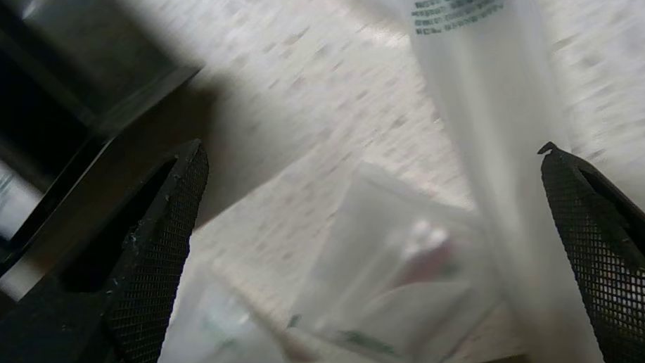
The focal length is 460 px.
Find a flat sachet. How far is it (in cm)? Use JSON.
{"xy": [401, 292], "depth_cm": 18.2}
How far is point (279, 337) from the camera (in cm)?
24.2
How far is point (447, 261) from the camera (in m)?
0.167
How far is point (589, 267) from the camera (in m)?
0.101
